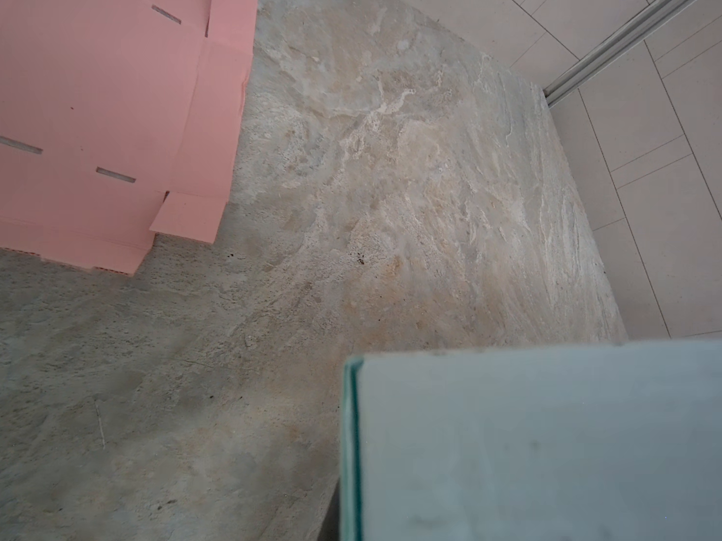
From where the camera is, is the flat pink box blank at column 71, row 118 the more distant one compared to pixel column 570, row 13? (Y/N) N.
